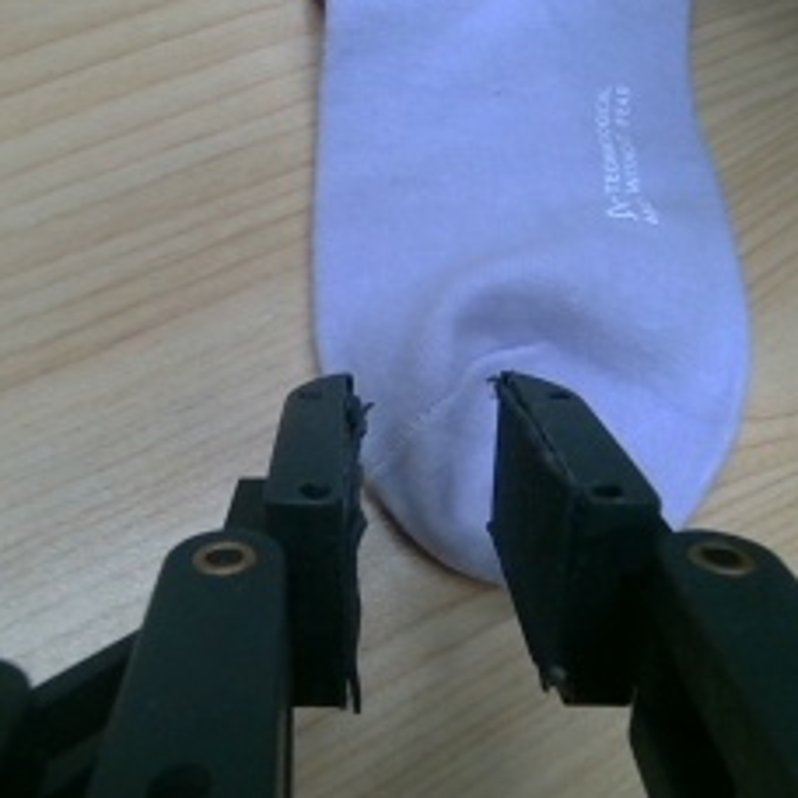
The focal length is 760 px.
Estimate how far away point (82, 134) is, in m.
0.15
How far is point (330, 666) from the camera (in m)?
0.08
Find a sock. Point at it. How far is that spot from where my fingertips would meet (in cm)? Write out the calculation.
Where the fingertips would meet: at (411, 446), depth ≈ 11.4 cm
Sock: at (523, 243), depth ≈ 12.7 cm
Forward = object depth - fingertip depth = 12.7 - 11.4 = 1.3 cm
Right of the fingertips ≈ 2.0 cm
Down from the fingertips ≈ -3.3 cm
Distance = sqrt(forward^2 + right^2 + down^2) = sqrt(1.3^2 + 2.0^2 + (-3.3)^2) = 4.1 cm
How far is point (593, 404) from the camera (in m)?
0.12
